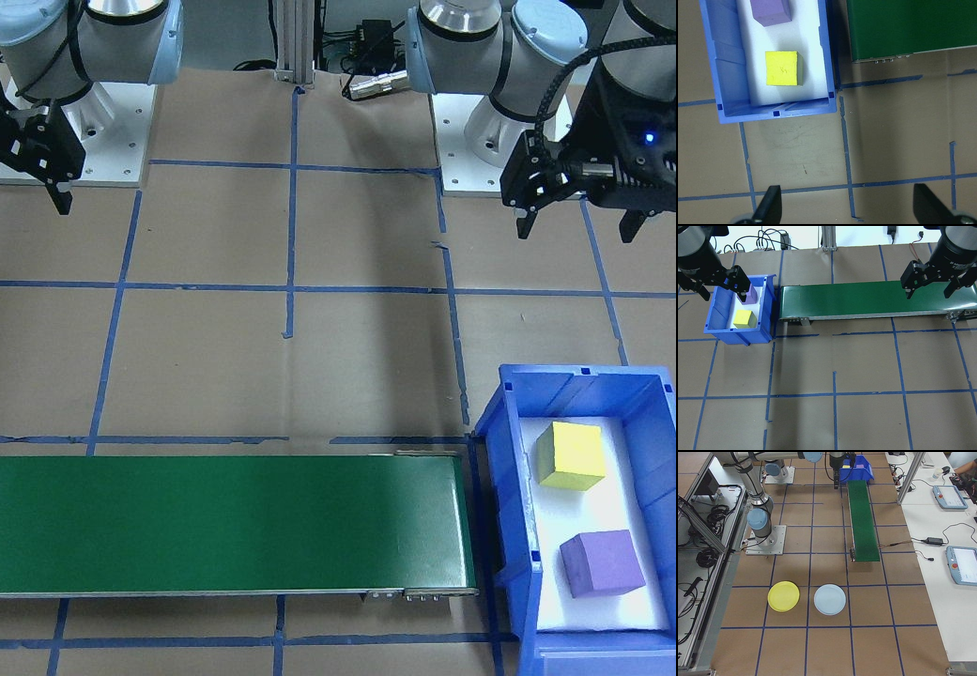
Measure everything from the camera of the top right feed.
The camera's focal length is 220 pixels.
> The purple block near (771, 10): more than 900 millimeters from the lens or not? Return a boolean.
false
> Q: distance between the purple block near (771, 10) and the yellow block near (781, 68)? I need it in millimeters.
It comes to 107 millimeters.
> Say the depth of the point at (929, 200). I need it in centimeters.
I'd say 11.9 centimeters.
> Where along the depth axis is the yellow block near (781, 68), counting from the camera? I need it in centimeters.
Close to 40.8 centimeters.
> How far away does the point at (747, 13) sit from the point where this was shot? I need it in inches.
The depth is 17.7 inches.
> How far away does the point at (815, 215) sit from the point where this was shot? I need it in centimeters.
53.9 centimeters.
